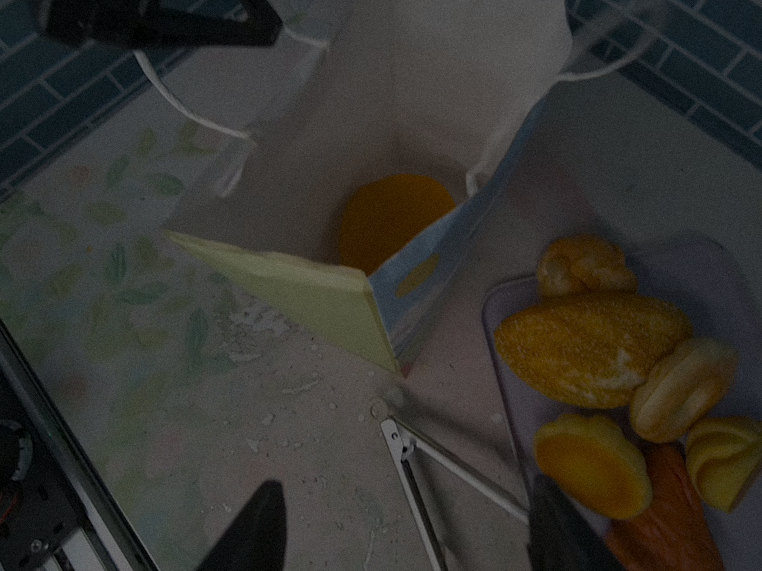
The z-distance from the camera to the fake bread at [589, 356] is 362 millimetres.
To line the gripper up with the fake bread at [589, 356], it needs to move 159 millimetres to the right.
